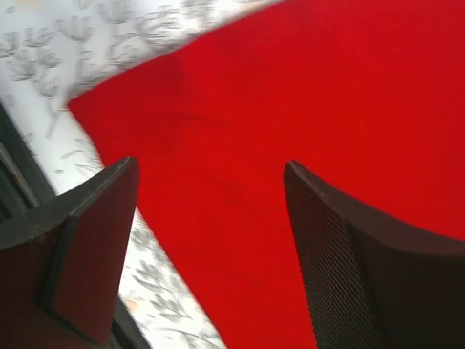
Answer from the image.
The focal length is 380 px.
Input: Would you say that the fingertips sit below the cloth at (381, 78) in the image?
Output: Yes.
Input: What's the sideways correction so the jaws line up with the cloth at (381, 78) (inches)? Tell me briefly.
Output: Estimate: 4.7 inches right.
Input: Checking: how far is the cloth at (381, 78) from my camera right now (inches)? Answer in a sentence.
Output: Its depth is about 10.2 inches.
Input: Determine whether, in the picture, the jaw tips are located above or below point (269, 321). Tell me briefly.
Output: The jaw tips appear above point (269, 321) in the picture.
